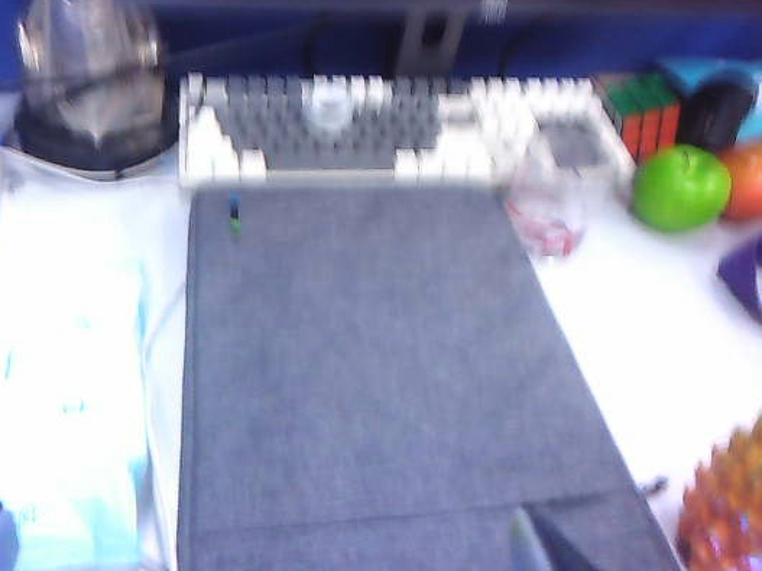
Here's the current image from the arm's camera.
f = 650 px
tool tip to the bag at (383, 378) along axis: 28.2 cm
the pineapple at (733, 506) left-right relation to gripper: Right
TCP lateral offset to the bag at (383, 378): Right by 4.8 cm
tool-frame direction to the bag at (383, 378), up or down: Down
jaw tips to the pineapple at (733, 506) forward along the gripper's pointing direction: 17.7 cm
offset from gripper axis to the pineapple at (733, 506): Right by 22.5 cm, down by 21.0 cm
